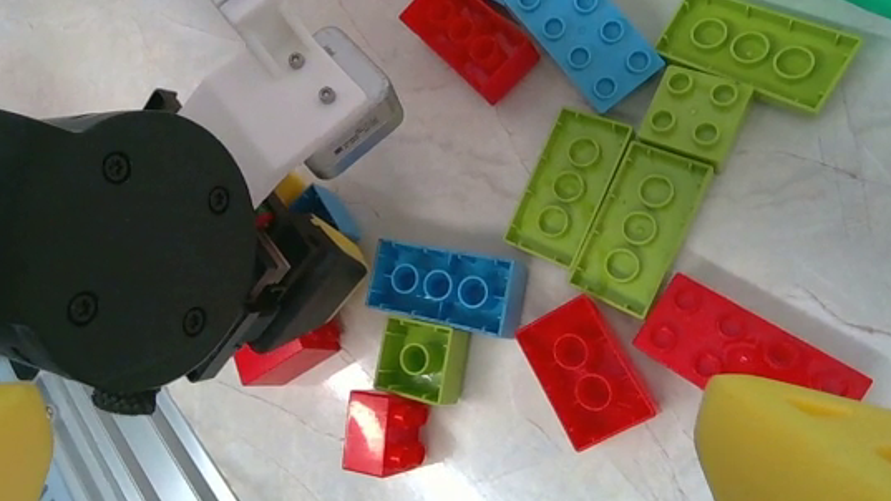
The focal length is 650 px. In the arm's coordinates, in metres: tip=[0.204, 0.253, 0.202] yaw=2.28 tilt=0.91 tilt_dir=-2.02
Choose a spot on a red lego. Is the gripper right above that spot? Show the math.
Red lego: at (594, 389)
Going straight down, the gripper lands at: (589, 406)
Offset right in the image ≈ 0.002 m
Offset up in the image ≈ 0.006 m
Image right, in the arm's axes = (cos(yaw), sin(yaw)) = (cos(2.28), sin(2.28)) = (-0.651, 0.759)
Image up, in the arm's axes = (-sin(yaw), cos(yaw)) = (-0.759, -0.651)
Move = offset right × image right + offset up × image up = 0.002 × (-0.651, 0.759) + 0.006 × (-0.759, -0.651) = (-0.006, -0.002) m
New position = tip + move = (0.204, 0.253) + (-0.006, -0.002) = (0.198, 0.251) m
Distance to move = √((-0.006)² + (-0.002)²) = 0.006 m
Lined up (within 0.02 m)? 0.006 < 0.02, so yes
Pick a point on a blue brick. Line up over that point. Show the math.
Blue brick: at (603, 53)
Going straight down, the gripper lands at: (589, 406)
Offset right in the image ≈ 0.024 m
Offset up in the image ≈ 0.135 m
Image right, in the arm's axes = (cos(yaw), sin(yaw)) = (cos(2.28), sin(2.28)) = (-0.651, 0.759)
Image up, in the arm's axes = (-sin(yaw), cos(yaw)) = (-0.759, -0.651)
Move = offset right × image right + offset up × image up = 0.024 × (-0.651, 0.759) + 0.135 × (-0.759, -0.651) = (-0.118, -0.070) m
New position = tip + move = (0.204, 0.253) + (-0.118, -0.070) = (0.086, 0.183) m
Distance to move = √((-0.118)² + (-0.070)²) = 0.137 m
Already lined up (within 0.02 m)? 0.137 ≥ 0.02, so no
